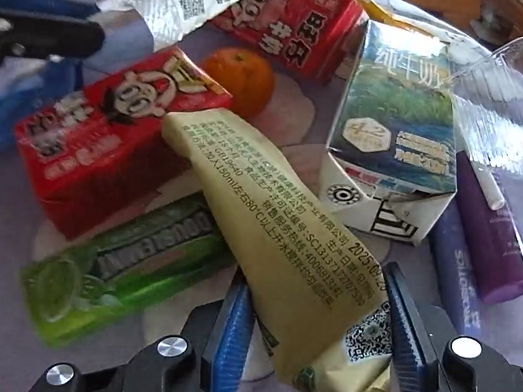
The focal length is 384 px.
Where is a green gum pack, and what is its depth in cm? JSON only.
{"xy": [121, 272], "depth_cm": 11.1}
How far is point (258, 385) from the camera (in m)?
0.11
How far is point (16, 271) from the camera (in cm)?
11.7
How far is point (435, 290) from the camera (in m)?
0.14
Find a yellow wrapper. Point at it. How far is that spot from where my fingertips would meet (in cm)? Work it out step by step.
Where the fingertips would meet: pixel (317, 291), depth ≈ 12.9 cm
Yellow wrapper: pixel (288, 241), depth ≈ 10.5 cm
Ahead = object depth - fingertip depth = 10.5 - 12.9 = -2.4 cm
Right of the fingertips ≈ -0.8 cm
Down from the fingertips ≈ -2.1 cm
Straight-line distance = √(ahead² + right² + down²) = √((-2.4)² + (-0.8)² + (-2.1)²) = 3.3 cm
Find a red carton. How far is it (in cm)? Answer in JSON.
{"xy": [114, 136], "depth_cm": 12.7}
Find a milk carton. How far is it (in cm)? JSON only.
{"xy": [393, 118], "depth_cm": 14.2}
